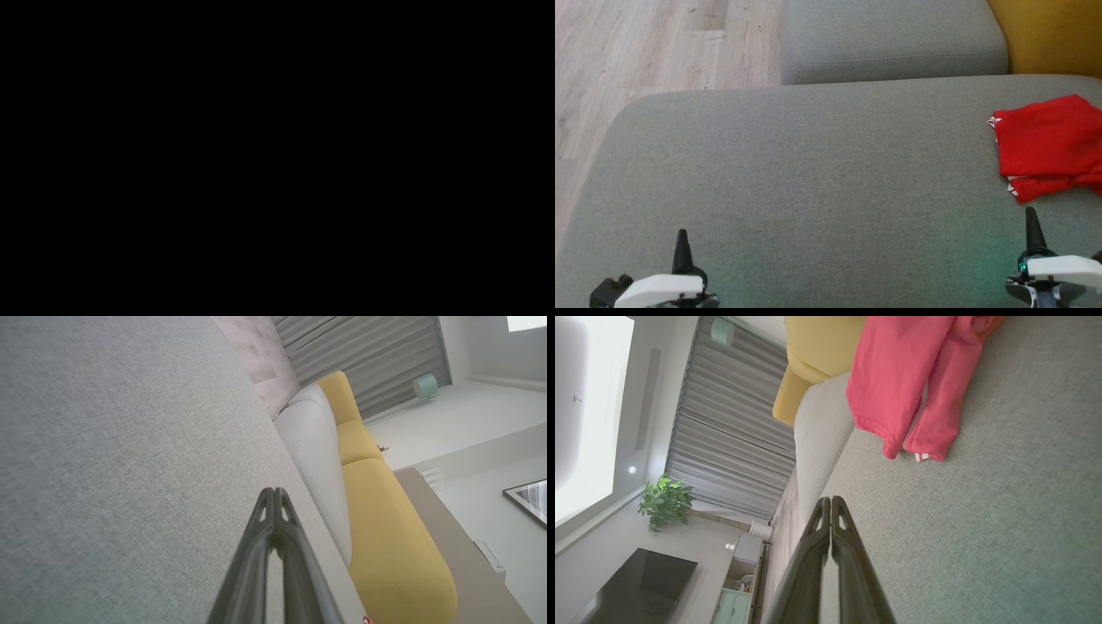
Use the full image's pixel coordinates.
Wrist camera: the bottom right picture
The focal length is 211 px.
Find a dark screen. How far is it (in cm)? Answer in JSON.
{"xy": [635, 585], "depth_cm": 210.5}
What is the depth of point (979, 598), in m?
0.122
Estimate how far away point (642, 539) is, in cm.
267.0
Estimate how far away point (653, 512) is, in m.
2.909
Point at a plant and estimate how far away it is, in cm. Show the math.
Position in the image: (664, 502)
Endpoints: (656, 532), (673, 479)
Size in the image = sqrt((673 - 656)^2 + (532 - 479)^2) = 56 px
Actual size ≈ 78.5 cm
Distance from the camera = focal length * actual size / size in the image = 211 * 78.5 / 56 = 295.8 cm
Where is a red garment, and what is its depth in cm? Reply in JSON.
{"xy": [901, 380], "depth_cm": 19.0}
